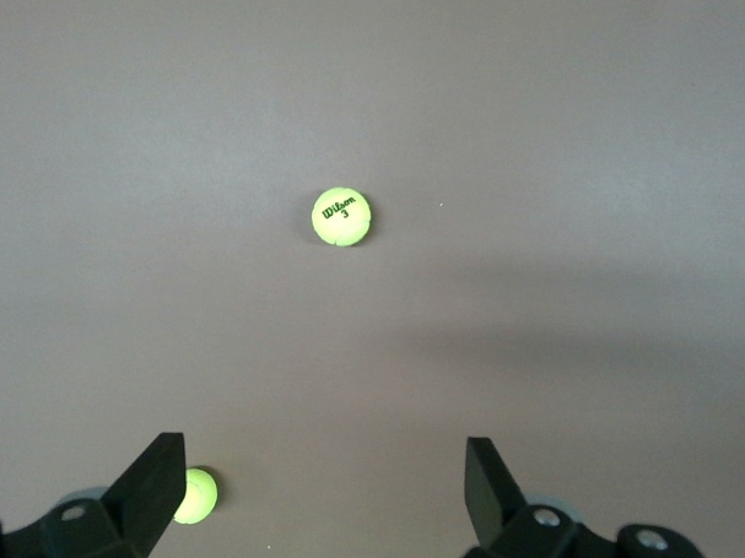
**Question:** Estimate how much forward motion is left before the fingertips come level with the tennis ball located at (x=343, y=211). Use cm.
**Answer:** About 38.1 cm

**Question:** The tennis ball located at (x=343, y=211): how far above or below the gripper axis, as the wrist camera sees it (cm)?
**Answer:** Up: 11.0 cm

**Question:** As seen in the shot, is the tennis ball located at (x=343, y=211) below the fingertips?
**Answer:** No

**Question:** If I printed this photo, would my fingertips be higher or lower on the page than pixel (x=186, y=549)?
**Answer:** Higher

